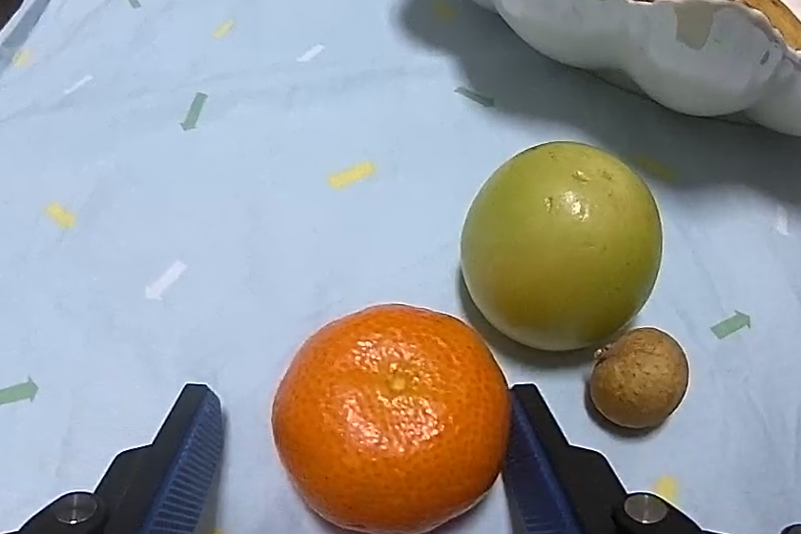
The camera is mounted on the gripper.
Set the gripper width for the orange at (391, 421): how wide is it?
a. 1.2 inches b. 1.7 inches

b. 1.7 inches

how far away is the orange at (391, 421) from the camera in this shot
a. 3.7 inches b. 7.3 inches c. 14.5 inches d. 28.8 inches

a. 3.7 inches

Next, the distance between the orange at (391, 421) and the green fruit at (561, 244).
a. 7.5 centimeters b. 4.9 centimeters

b. 4.9 centimeters

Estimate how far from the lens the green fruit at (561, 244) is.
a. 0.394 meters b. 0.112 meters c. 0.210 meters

b. 0.112 meters

